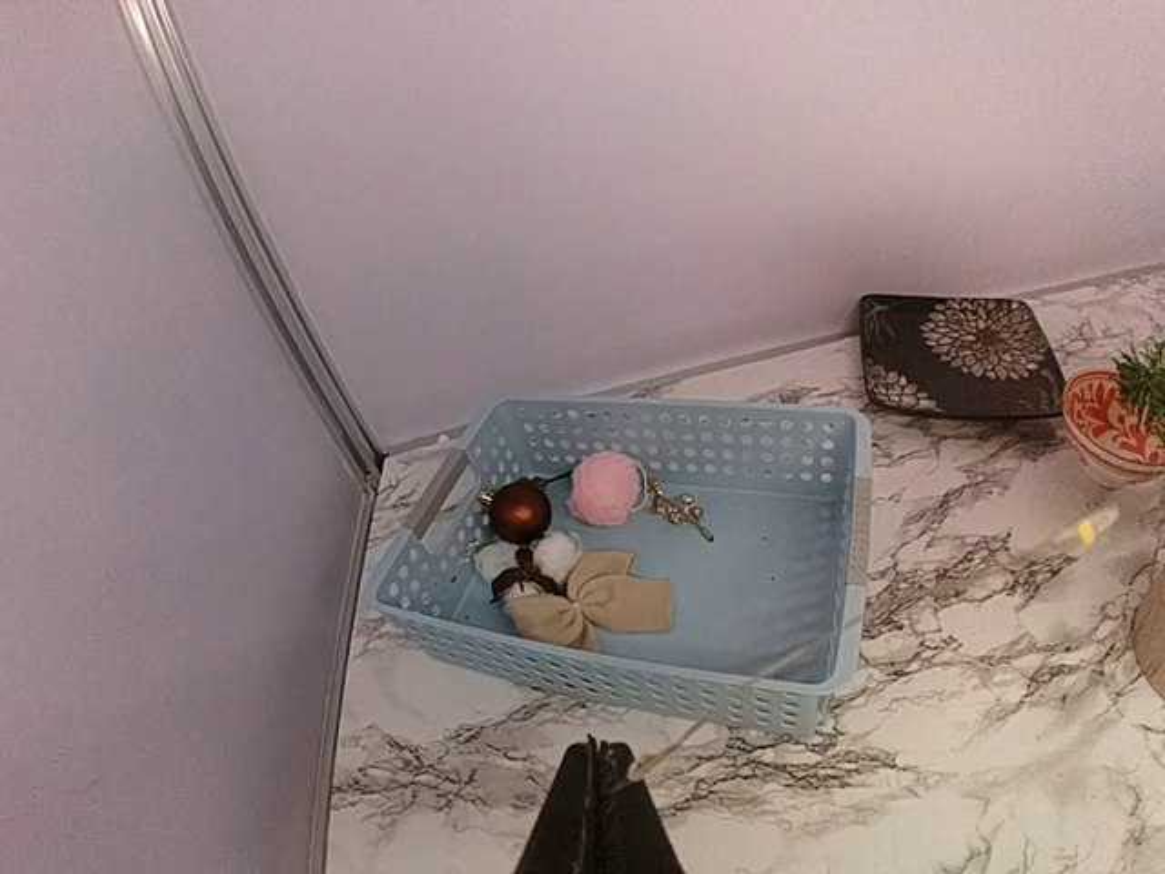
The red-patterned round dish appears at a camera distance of 39 cm.
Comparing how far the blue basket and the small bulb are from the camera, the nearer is the blue basket.
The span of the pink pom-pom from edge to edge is 5 cm.
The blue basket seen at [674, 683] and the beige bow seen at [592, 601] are 12 cm apart.
